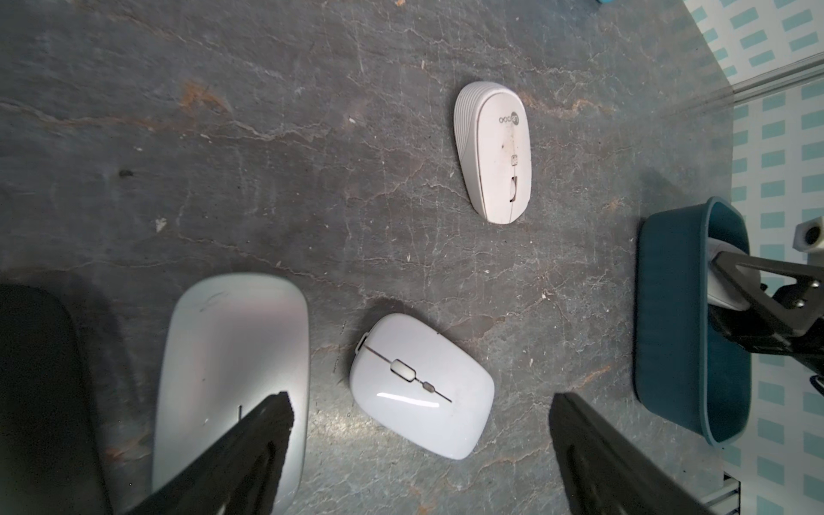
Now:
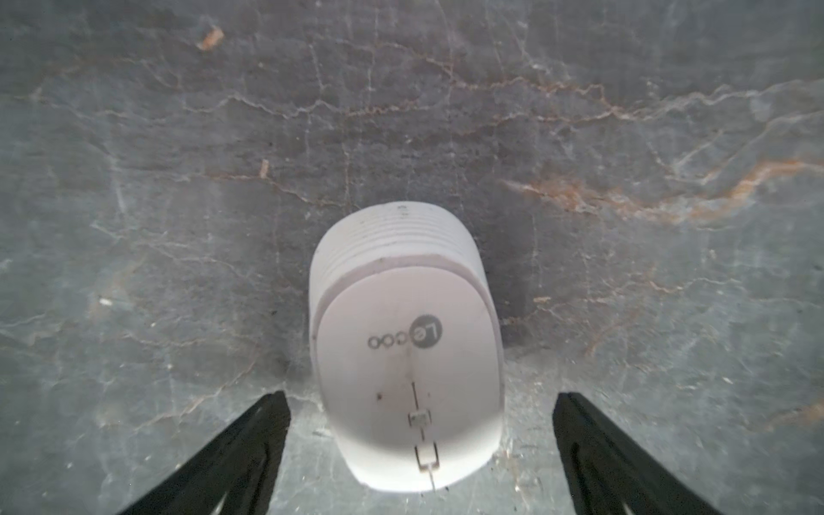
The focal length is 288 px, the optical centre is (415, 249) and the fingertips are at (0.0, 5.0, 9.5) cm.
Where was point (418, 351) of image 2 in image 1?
[514, 125]
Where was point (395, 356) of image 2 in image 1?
[507, 126]
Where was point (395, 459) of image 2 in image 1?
[503, 187]
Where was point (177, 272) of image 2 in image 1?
[387, 109]
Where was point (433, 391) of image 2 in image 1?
[518, 146]
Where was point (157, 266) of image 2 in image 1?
[378, 104]
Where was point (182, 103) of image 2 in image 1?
[389, 26]
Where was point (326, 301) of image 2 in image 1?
[483, 99]
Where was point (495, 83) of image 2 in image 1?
[499, 48]
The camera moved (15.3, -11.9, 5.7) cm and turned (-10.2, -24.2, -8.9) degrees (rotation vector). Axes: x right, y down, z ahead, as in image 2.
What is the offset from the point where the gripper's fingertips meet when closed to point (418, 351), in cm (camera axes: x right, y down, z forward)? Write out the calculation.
Same point in image 1: (514, 125)
Lens distortion: small
Corrected for the turn = (514, 125) rotated by (10.2, 24.2, 8.9) degrees = (747, 38)
Parallax in x = 747 - 418 = 329 px
Pixels from centre = 747 - 415 = 332 px
Depth = (focal length · move right - pixels from centre · move ahead) / parallax = (288 · 15.3 - 332 · 5.7) / 329 = (4406.4 - 1892.4) / 329 = 2514 / 329 = 7.6 cm
Right of the camera ≈ 0.1 cm
Down from the camera ≈ 2.5 cm
Offset = (right, down, depth) - fingertips = (0.1, 2.5, 7.6) - (0.0, 5.0, 9.5) = (0.1, -2.5, -1.9) cm
Between the fingers? no
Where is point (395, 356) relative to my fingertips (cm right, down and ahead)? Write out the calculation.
Same point in image 1: (507, 126)
Lens distortion: small
Corrected for the turn = (507, 126) rotated by (10.2, 24.2, 8.9) degrees = (733, 41)
Parallax in x = 733 - 395 = 338 px
Pixels from centre = 733 - 415 = 318 px
Depth = (focal length · move right - pixels from centre · move ahead) / parallax = (288 · 15.3 - 318 · 5.7) / 338 = (4406.4 - 1812.6) / 338 = 2593.8 / 338 = 7.7 cm
Right of the camera ≈ -0.5 cm
Down from the camera ≈ 2.7 cm
Offset = (right, down, depth) - fingertips = (-0.5, 2.7, 7.7) - (0.0, 5.0, 9.5) = (-0.5, -2.3, -1.8) cm
Between the fingers? no
